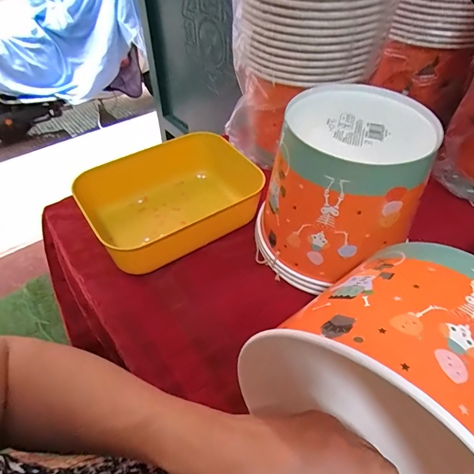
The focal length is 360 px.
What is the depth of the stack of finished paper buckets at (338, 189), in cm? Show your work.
Opposite edges: (378, 88), (302, 290)
Real span: about 21.9 cm
Apparent span = sqrt((378 - 302)^2 + (290 - 88)^2) = 216 px
Distance = focal length * real span / apparent span = 360 * 21.9 / 216 = 36.5 cm
